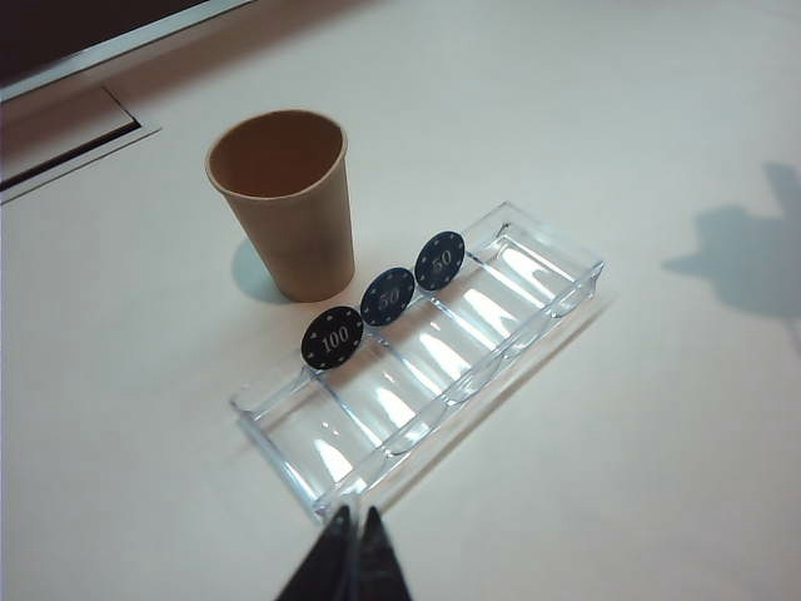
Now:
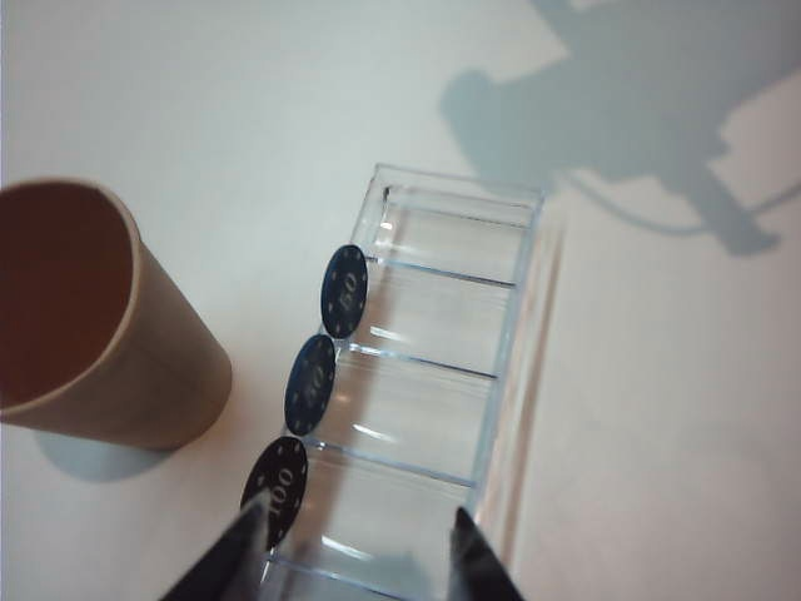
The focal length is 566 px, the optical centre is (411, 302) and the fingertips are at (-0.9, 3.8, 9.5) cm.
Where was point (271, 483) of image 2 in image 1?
[334, 327]
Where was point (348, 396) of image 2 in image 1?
[408, 324]
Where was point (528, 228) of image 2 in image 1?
[577, 280]
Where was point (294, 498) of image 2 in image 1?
[341, 354]
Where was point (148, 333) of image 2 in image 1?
[320, 202]
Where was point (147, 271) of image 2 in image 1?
[338, 171]
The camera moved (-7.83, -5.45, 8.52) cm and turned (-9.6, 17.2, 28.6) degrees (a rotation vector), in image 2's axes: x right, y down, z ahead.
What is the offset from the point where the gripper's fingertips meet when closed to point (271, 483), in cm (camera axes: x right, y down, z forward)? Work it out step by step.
Match in image 1: (334, 327)
Lens distortion: small
Corrected for the turn = (334, 327) rotated by (9.6, -17.2, -28.6) degrees = (155, 315)
Shift in y = 315 - 483 = -168 px
Pixels from centre = 315 - 302 = 13 px
Depth = (focal length * move down - pixels from centre * move ahead) / shift = (566 * (-5.45) - 13 * 8.52) / (-168) = (-3084.7 - 110.76) / (-168) = -3195.46 / (-168) = 19.0 cm
Right of the camera = (x - centre x) * depth / focal length = (271 - 411) * 19.0 / 566 = -4.7 cm
Down from the camera = (y - centre y) * depth / focal length = (483 - 302) * 19.0 / 566 = 6.1 cm
From the fingertips = (right, down, depth) - fingertips = (-4.7, 6.1, 19.0) - (-0.9, 3.8, 9.5) = (-3.8, 2.3, 9.5) cm
Is that point where the fingertips would close? no
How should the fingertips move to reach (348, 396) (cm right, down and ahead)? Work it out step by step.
Match in image 1: (408, 324)
Lens distortion: small
Corrected for the turn = (408, 324) rotated by (9.6, -17.2, -28.6) degrees = (226, 273)
Shift in y = 273 - 396 = -123 px
Pixels from centre = 273 - 302 = -29 px
Depth = (focal length * move down - pixels from centre * move ahead) / shift = (566 * (-5.45) - (-29) * 8.52) / (-123) = (-3084.7 - (-247.08)) / (-123) = -2837.62 / (-123) = 23.1 cm
Right of the camera = (x - centre x) * depth / focal length = (348 - 411) * 23.1 / 566 = -2.6 cm
Down from the camera = (y - centre y) * depth / focal length = (396 - 302) * 23.1 / 566 = 3.8 cm
From the fingertips = (right, down, depth) - fingertips = (-2.6, 3.8, 23.1) - (-0.9, 3.8, 9.5) = (-1.7, 0.0, 13.6) cm
Is that point where the fingertips would close? no
